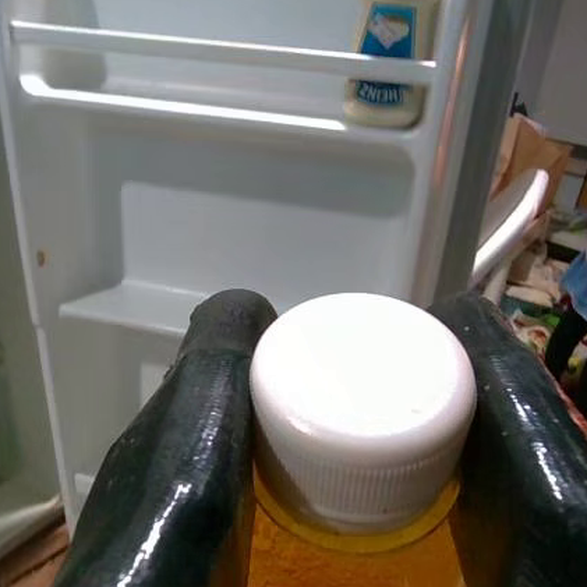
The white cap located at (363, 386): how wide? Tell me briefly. roughly 2.5 cm
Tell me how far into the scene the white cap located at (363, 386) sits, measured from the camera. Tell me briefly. Roughly 6.5 cm.
